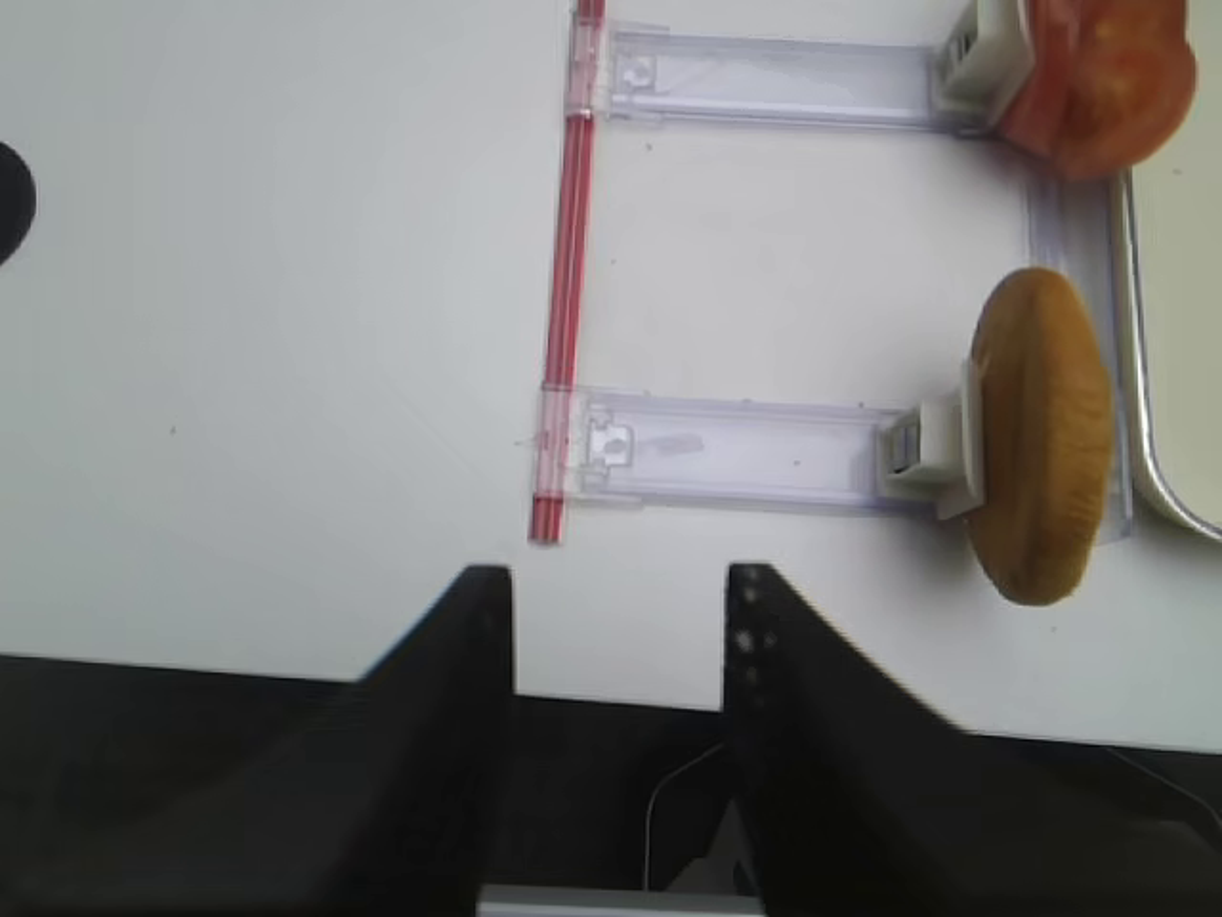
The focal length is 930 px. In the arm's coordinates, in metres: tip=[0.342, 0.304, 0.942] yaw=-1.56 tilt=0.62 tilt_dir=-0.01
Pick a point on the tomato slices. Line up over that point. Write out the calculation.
Tomato slices: pixel (1104, 86)
Spot straight below the gripper: (606, 640)
Error right in the image ≈ 0.159 m
Error up in the image ≈ 0.169 m
Image right, in the arm's axes = (cos(yaw), sin(yaw)) = (cos(-1.56), sin(-1.56)) = (0.011, -1.000)
Image up, in the arm's axes = (-sin(yaw), cos(yaw)) = (1.000, 0.011)
Move = error right × image right + error up × image up = 0.159 × (0.011, -1.000) + 0.169 × (1.000, 0.011) = (0.171, -0.157) m
New position = tip + move = (0.342, 0.304) + (0.171, -0.157) = (0.513, 0.147) m
Distance to move = √(0.171² + (-0.157)²) = 0.232 m
Lined up to begin with (within 0.02 m)? 0.232 ≥ 0.02, so no
